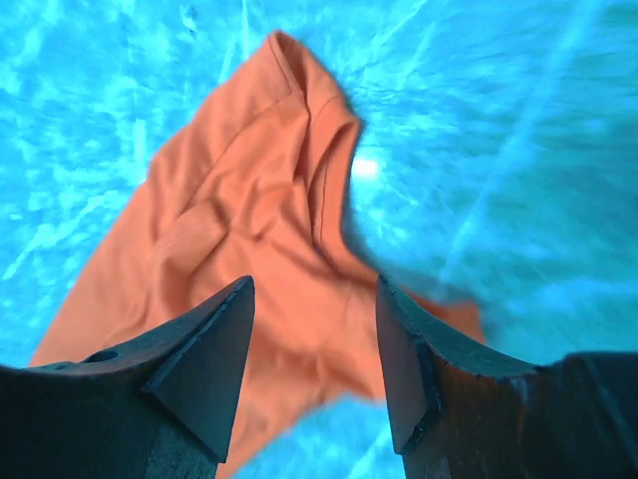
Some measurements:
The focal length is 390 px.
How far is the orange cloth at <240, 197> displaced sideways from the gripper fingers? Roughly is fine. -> 6 cm left, more or less.
